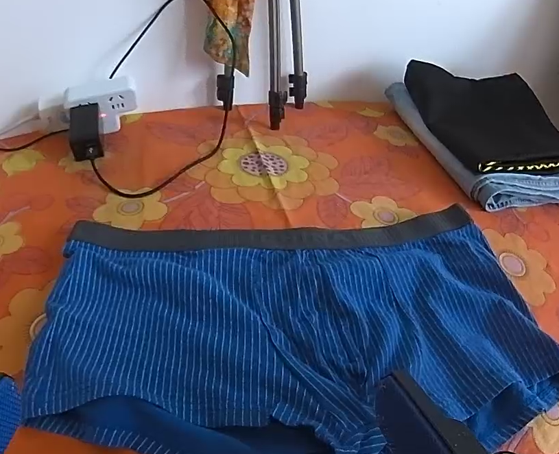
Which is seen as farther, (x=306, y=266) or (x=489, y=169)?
(x=489, y=169)

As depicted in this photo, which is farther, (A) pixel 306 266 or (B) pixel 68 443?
(A) pixel 306 266

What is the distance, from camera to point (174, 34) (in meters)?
0.52

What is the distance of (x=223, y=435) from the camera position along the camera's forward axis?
0.21 m

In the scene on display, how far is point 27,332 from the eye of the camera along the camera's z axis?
267 mm

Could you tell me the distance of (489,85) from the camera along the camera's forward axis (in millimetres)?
569

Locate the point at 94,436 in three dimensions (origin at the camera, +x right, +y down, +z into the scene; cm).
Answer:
(-10.2, 12.0, 20.2)

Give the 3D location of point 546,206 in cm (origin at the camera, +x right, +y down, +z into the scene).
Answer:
(34.7, -3.1, 46.4)

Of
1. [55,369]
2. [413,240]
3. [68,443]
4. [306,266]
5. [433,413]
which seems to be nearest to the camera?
[433,413]

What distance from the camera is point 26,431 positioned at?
0.21 meters

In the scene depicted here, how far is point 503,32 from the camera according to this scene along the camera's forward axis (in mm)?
620

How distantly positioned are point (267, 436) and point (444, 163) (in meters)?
0.39

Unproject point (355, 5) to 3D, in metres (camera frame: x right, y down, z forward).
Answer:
(0.124, -0.323, 0.553)

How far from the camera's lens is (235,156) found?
19.02 inches

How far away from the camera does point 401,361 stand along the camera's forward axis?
0.27m

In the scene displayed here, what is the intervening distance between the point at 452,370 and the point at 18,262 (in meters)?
0.37

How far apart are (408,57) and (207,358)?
571 mm

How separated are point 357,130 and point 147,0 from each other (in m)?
0.33

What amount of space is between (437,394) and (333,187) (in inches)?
9.86

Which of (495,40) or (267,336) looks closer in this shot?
(267,336)

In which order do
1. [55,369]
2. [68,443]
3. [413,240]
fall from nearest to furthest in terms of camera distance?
[68,443]
[55,369]
[413,240]

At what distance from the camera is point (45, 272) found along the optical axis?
1.040 ft

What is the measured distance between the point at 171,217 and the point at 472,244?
0.919 feet
